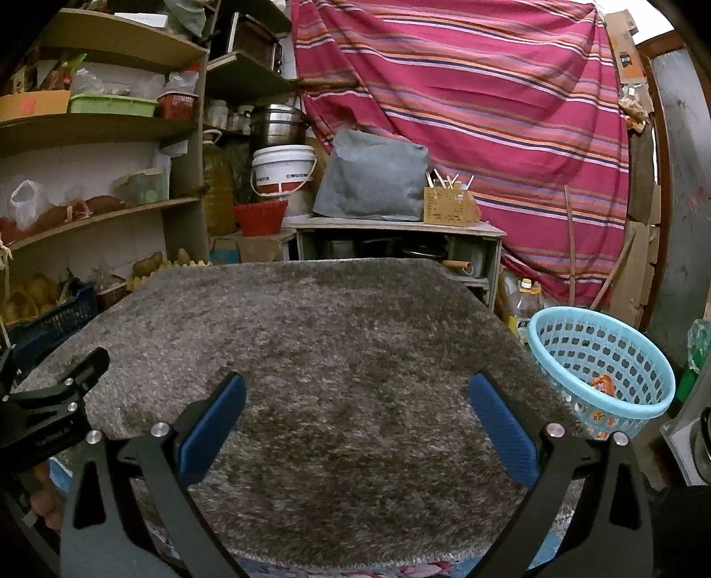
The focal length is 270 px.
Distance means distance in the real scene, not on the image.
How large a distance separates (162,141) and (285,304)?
100.9 centimetres

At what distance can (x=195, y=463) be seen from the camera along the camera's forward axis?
0.197 feet

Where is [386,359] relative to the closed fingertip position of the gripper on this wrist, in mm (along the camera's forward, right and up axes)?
(155, 31, -34)

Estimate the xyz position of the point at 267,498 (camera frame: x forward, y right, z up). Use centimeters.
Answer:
(13.3, -5.8, -13.3)

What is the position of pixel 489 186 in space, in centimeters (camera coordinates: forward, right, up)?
(112.8, 62.9, 50.1)

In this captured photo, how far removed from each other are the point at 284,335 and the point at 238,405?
0.24 m

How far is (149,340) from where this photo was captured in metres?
0.31

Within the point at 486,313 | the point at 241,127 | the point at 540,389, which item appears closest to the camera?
the point at 540,389

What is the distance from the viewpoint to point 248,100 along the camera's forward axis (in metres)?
1.16

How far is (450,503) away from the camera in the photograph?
127mm

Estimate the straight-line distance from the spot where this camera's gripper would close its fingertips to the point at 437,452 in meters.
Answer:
0.10

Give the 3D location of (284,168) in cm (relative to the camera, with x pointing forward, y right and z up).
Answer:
(108.4, -31.8, 54.0)

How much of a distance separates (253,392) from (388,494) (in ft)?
0.50

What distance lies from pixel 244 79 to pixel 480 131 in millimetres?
1142

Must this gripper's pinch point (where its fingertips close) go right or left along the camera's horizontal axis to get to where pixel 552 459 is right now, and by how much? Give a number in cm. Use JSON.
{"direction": "right", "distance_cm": 5.2}

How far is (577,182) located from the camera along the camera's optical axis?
101.0 centimetres

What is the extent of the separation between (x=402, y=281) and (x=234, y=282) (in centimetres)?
34.2

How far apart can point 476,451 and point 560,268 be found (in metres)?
1.44

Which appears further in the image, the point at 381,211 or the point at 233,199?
the point at 233,199

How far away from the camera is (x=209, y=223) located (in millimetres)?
975

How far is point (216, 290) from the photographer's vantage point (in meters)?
0.50

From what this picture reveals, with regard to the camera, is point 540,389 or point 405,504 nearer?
point 405,504

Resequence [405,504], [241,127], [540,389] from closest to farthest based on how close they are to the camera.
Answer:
[405,504] → [540,389] → [241,127]

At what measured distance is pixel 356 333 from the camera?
0.34m

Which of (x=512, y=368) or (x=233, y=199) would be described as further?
(x=233, y=199)

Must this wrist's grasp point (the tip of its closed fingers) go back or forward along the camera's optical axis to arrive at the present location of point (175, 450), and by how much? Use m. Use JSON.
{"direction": "back", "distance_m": 0.072}

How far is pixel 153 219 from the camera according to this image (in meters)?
0.90
